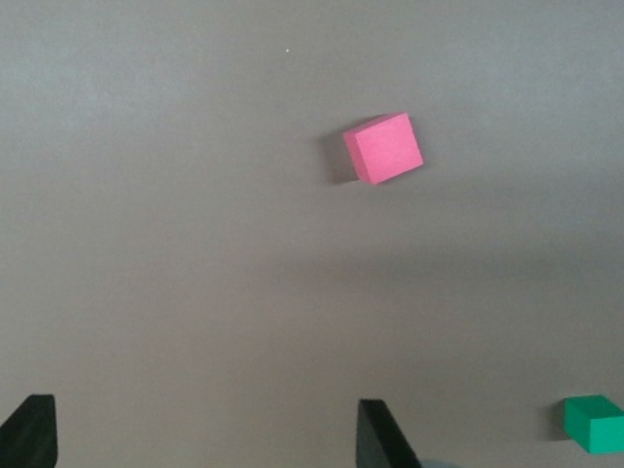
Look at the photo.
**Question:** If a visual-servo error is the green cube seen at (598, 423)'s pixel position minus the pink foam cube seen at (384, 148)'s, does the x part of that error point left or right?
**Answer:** Right.

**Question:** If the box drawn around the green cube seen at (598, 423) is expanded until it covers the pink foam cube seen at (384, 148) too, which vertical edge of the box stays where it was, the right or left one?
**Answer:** Right.

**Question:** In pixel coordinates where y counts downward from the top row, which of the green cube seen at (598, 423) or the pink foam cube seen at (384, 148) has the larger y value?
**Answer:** The green cube.

